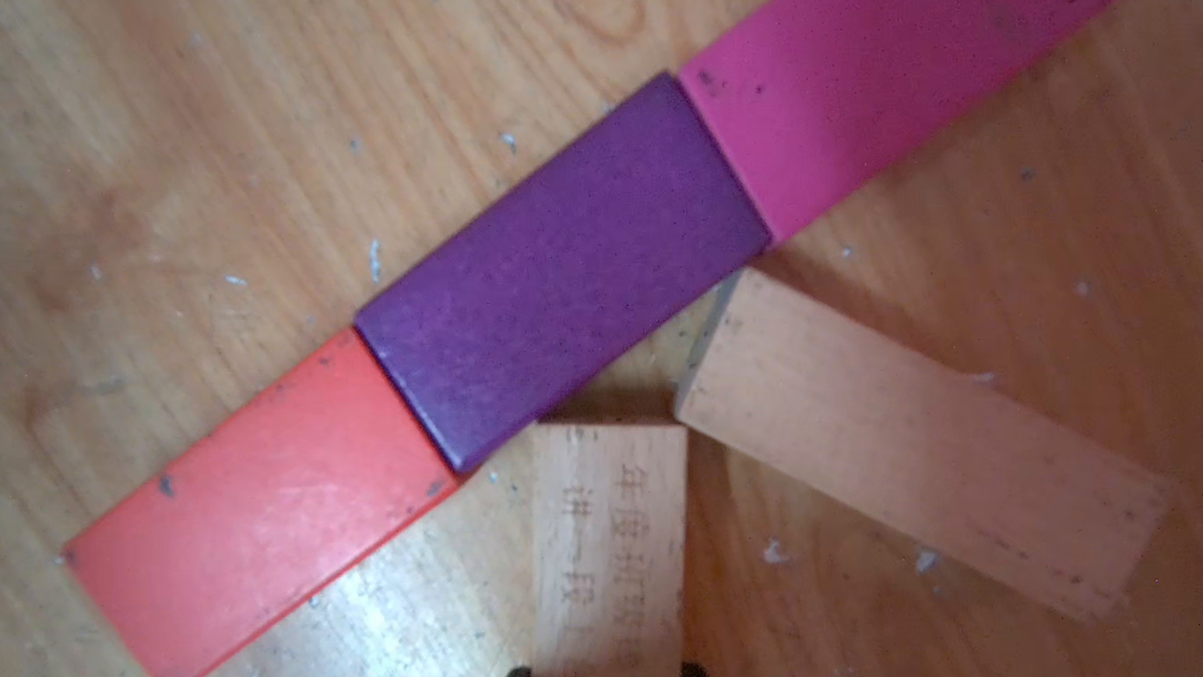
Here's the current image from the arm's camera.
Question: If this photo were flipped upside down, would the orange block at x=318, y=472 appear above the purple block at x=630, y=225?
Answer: yes

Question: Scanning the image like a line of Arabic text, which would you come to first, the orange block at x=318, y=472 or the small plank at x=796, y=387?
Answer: the small plank

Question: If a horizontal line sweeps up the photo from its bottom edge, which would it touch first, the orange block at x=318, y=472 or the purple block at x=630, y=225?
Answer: the orange block

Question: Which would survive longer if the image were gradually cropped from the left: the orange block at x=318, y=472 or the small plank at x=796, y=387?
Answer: the small plank

